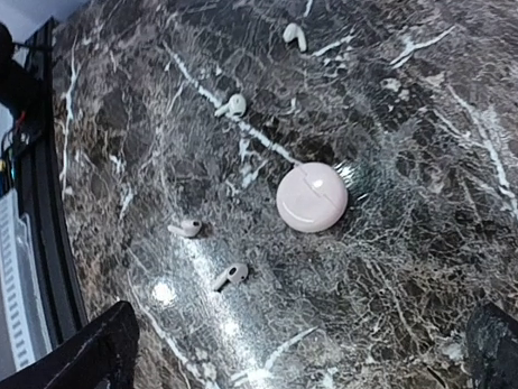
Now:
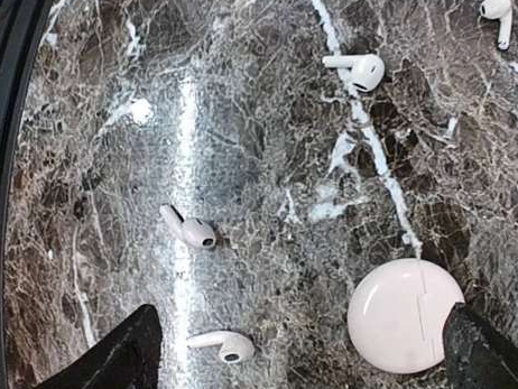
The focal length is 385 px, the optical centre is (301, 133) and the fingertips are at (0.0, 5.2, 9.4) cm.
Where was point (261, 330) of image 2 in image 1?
[247, 256]
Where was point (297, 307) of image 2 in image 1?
[259, 233]
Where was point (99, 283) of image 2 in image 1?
[152, 293]
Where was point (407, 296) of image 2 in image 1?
[298, 181]
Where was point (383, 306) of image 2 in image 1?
[290, 194]
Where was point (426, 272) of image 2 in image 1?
[304, 167]
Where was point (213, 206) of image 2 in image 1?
[194, 212]
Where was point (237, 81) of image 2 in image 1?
[180, 149]
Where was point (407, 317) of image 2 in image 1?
[303, 190]
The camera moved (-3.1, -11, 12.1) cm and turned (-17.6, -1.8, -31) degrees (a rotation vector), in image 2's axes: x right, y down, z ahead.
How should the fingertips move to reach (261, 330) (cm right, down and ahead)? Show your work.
Same point in image 1: (247, 256)
Lens distortion: significant, but it mostly cancels in the depth
Corrected for the turn = (247, 256) rotated by (17.6, 1.8, 31) degrees = (238, 99)
Disparity in y = 99 − 330 = -231 px
Pixels from centre = 99 − 133 = -34 px
Depth = (focal length × move down − pixels from centre × move ahead) / disparity = (385 × (-11) − (-34) × 12.1) / (-231) = (-4235 − (-411.4)) / (-231) = -3823.6 / (-231) = 16.6 cm
Right of the camera ≈ -1.9 cm
Down from the camera ≈ 9.4 cm
Offset = (right, down, depth) − fingertips = (-1.9, 9.4, 16.6) − (0.0, 5.2, 9.4) = (-1.9, 4.2, 7.2) cm
Between the fingers? no
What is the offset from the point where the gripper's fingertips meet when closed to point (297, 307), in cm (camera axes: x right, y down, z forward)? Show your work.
Same point in image 1: (259, 233)
Lens distortion: significant, but it mostly cancels in the depth
Corrected for the turn = (259, 233) rotated by (17.6, 1.8, 31) degrees = (258, 86)
Disparity in y = 86 − 307 = -221 px
Pixels from centre = 86 − 133 = -47 px
Depth = (focal length × move down − pixels from centre × move ahead) / disparity = (385 × (-11) − (-47) × 12.1) / (-221) = (-4235 − (-568.7)) / (-221) = -3666.3 / (-221) = 16.6 cm
Right of the camera ≈ -0.2 cm
Down from the camera ≈ 8.1 cm
Offset = (right, down, depth) − fingertips = (-0.2, 8.1, 16.6) − (0.0, 5.2, 9.4) = (-0.2, 2.9, 7.2) cm
Between the fingers? no
